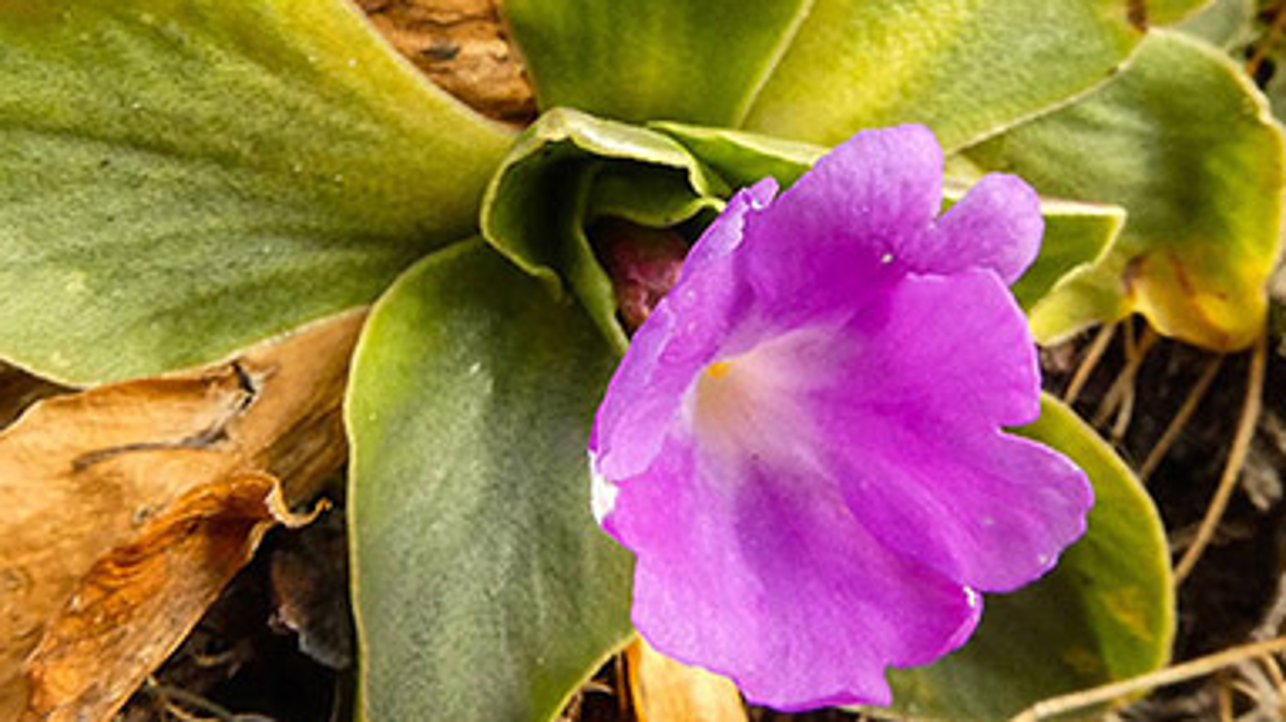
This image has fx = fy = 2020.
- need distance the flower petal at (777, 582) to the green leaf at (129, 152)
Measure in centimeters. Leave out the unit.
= 3.5
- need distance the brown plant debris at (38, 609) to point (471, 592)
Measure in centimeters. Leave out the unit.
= 2.0
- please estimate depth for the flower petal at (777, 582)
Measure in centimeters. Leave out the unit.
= 8.7
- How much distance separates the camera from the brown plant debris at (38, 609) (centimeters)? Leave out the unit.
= 9.4
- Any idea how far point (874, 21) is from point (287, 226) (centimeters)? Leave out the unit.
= 3.2
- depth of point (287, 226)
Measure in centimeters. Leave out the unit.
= 10.0
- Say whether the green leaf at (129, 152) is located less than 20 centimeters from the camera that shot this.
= yes
